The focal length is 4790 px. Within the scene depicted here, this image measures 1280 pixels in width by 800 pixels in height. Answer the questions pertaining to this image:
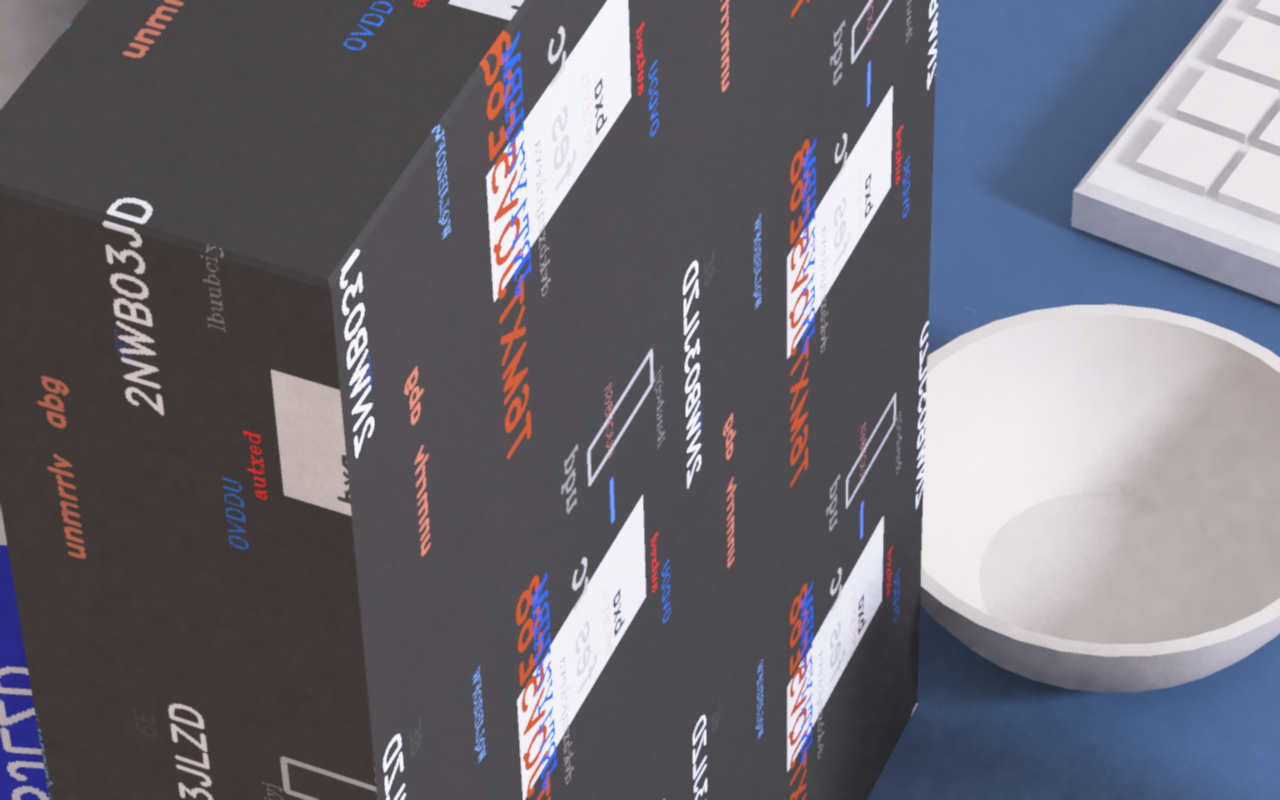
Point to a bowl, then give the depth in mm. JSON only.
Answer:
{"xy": [1103, 496], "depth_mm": 946}

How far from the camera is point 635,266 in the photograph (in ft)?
2.233

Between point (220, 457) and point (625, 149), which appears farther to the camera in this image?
point (625, 149)

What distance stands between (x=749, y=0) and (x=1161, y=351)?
26.5 cm

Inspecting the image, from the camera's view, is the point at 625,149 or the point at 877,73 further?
the point at 877,73

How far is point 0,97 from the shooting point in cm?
69.9

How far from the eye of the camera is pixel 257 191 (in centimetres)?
58.7

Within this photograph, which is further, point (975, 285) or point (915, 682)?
point (975, 285)

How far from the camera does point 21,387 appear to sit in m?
0.613

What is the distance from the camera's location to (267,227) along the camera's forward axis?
1.909 feet

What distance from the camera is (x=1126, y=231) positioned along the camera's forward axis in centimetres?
99.7

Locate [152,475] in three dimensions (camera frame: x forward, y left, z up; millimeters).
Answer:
(614, 63, -10)

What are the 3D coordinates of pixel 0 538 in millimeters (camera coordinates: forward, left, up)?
(739, 99, -21)

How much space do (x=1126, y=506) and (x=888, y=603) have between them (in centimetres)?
9.1

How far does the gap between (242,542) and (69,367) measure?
3.2 centimetres

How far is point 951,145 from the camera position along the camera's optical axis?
3.369ft

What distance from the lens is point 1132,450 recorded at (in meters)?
0.947

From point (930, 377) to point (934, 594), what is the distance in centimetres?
5.9
